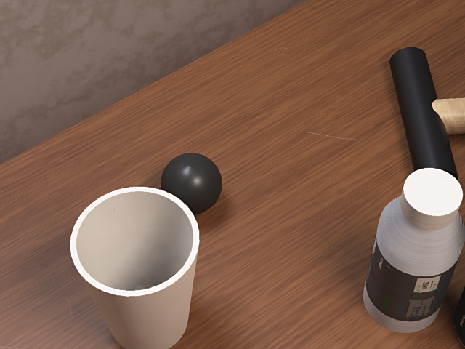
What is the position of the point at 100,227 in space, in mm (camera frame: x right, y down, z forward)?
(-73, 30, 500)

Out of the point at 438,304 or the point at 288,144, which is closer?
the point at 438,304

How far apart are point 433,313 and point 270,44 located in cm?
25.2

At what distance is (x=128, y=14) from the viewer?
100.2cm

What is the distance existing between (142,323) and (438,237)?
0.537ft

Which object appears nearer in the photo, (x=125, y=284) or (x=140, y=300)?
(x=140, y=300)

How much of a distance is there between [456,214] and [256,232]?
15.5 cm

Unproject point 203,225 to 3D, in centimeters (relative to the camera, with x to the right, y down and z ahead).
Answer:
(-1.9, 3.3, 58.6)

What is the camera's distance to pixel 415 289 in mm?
497

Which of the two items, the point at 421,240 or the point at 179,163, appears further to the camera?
the point at 179,163

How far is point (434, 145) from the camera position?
1.937ft

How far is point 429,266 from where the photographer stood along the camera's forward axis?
0.477m

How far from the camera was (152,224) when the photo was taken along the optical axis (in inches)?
20.18

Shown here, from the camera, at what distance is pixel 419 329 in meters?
0.539

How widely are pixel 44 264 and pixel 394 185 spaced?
0.234 meters

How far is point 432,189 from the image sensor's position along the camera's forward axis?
0.463 meters

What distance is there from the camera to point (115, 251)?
52.2 centimetres
